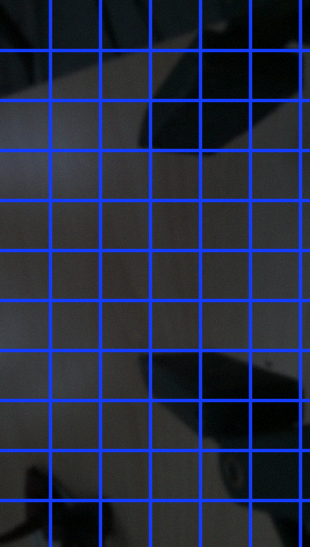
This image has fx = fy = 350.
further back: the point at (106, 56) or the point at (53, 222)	the point at (106, 56)
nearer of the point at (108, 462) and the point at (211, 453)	the point at (211, 453)
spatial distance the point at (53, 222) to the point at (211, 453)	18 centimetres
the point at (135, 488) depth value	25 centimetres
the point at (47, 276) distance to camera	26 centimetres
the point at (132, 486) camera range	25 centimetres
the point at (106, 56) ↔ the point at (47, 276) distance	98 centimetres
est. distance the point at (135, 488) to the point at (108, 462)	3 centimetres
